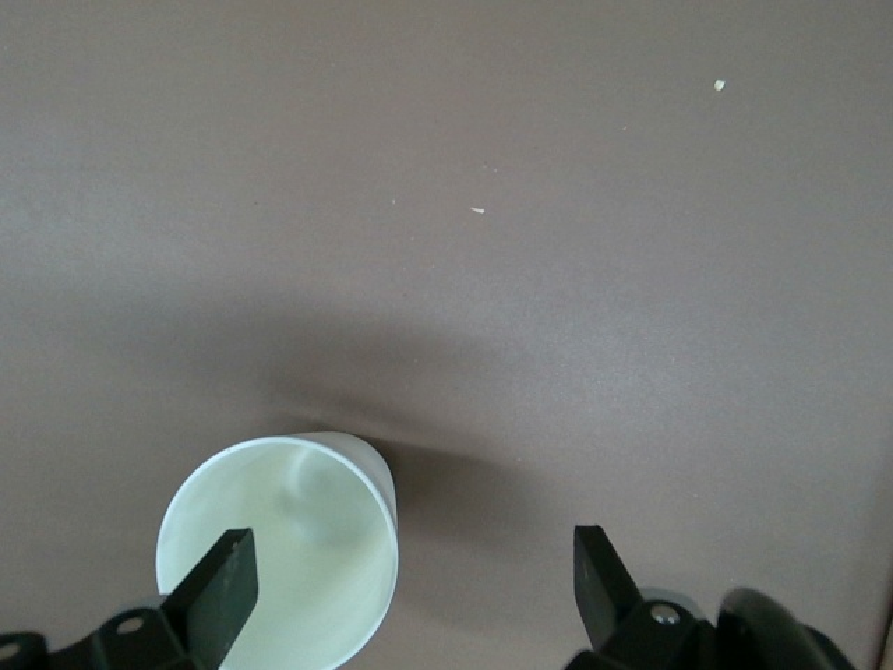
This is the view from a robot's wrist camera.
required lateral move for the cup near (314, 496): left
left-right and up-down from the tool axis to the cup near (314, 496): left: 5 centimetres, down: 2 centimetres
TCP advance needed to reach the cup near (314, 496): 8 centimetres
